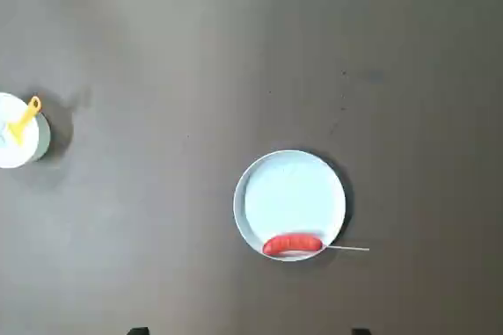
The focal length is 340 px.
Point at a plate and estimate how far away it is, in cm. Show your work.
Position in the image: (289, 192)
Edge pixels: (233, 206), (343, 194)
Size in the image = sqrt((343 - 233)^2 + (206 - 194)^2) = 111 px
Actual size: about 18.2 cm
Distance = focal length * actual size / size in the image = 340 * 18.2 / 111 = 55.7 cm
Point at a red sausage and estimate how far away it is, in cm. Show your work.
Position in the image: (281, 243)
Edge pixels: (264, 246), (320, 240)
Size in the image = sqrt((320 - 264)^2 + (246 - 240)^2) = 56 px
Actual size: about 9.2 cm
Distance = focal length * actual size / size in the image = 340 * 9.2 / 56 = 55.9 cm
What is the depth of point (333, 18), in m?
0.533
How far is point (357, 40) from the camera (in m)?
0.535
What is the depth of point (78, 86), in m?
0.570
